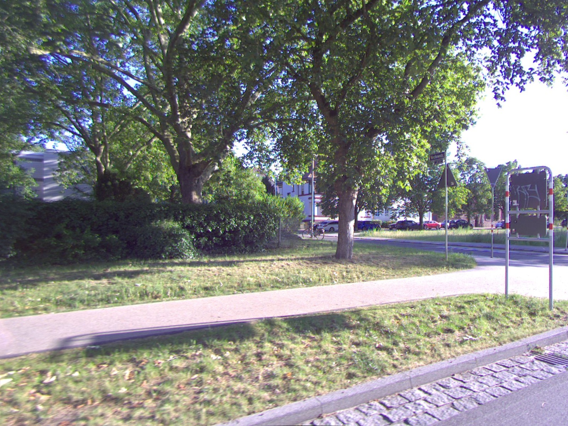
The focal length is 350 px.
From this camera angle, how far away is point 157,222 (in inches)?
376

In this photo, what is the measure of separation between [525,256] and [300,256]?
1014 centimetres

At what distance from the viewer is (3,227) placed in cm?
795

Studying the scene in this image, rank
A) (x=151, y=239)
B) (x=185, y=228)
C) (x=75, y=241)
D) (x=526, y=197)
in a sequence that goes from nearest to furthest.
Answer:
(x=526, y=197) → (x=75, y=241) → (x=151, y=239) → (x=185, y=228)

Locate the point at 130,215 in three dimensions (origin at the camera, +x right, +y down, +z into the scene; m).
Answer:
(-4.14, 0.07, 9.84)

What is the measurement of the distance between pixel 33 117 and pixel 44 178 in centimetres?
2970

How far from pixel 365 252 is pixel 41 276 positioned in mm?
8174

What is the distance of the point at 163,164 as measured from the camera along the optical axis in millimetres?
34839

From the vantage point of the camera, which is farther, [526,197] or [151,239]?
[151,239]

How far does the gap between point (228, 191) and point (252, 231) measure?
37.7ft

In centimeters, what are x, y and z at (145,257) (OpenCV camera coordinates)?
(-351, 109, 919)

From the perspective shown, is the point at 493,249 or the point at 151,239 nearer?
the point at 151,239

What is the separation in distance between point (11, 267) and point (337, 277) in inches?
258

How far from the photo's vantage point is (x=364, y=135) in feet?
29.5

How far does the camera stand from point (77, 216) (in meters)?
9.38

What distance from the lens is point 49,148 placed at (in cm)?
5182

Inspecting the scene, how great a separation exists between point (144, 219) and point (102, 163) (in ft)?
66.2

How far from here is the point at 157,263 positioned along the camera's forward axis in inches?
320

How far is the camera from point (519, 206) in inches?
233

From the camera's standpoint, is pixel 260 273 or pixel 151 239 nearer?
pixel 260 273

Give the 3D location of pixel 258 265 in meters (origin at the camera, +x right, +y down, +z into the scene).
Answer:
(-0.57, 1.18, 8.21)

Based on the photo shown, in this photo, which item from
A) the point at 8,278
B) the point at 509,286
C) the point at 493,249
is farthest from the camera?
the point at 493,249

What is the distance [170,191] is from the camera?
50103 millimetres
